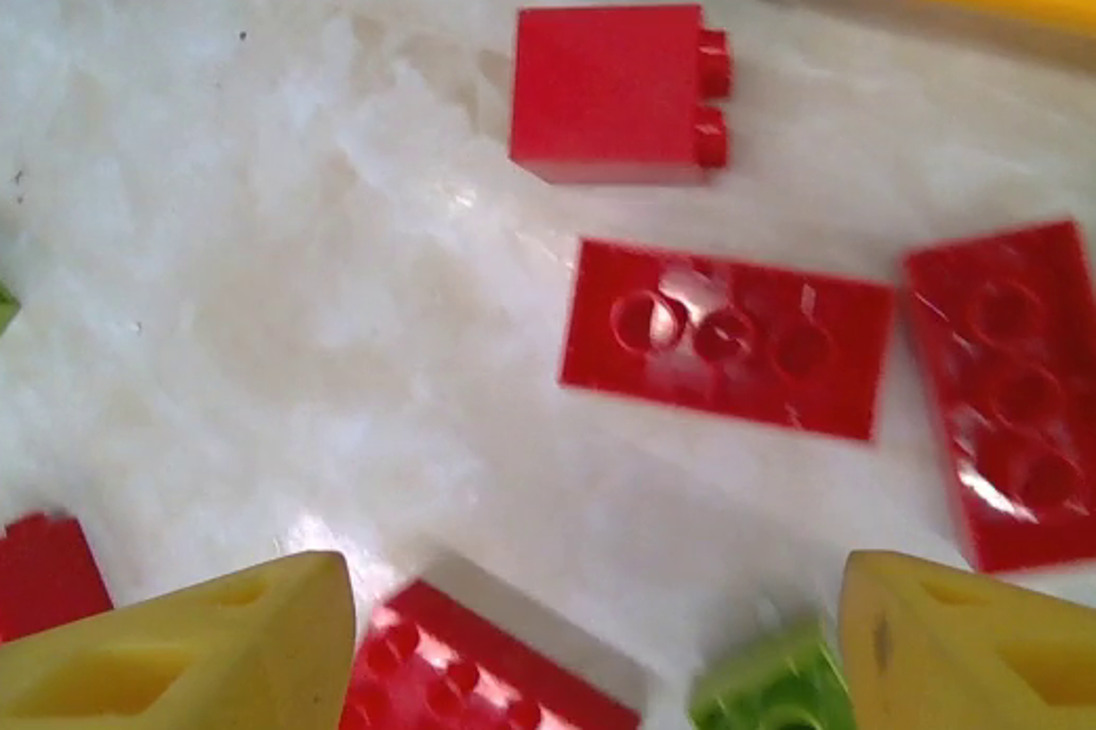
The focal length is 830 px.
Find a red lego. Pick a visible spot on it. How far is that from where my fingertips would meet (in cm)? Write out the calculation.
Where the fingertips would meet: at (597, 593), depth: about 9.3 cm
Red lego: at (1004, 312), depth: about 15.7 cm
Ahead = object depth - fingertip depth = 15.7 - 9.3 = 6.4 cm
Right of the fingertips: about 7.8 cm
Down from the fingertips: about -2.9 cm
Distance = sqrt(ahead^2 + right^2 + down^2) = sqrt(6.4^2 + 7.8^2 + (-2.9)^2) = 10.5 cm
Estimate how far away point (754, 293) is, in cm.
16.6
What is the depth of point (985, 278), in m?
0.158
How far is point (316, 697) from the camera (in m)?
0.082
